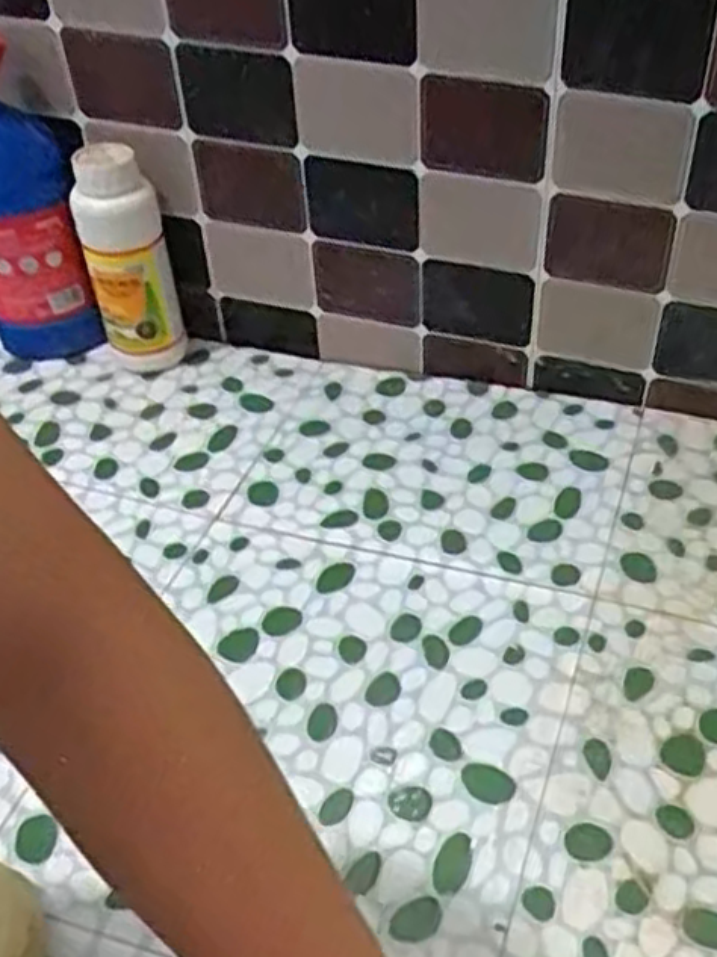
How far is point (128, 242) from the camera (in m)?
0.787
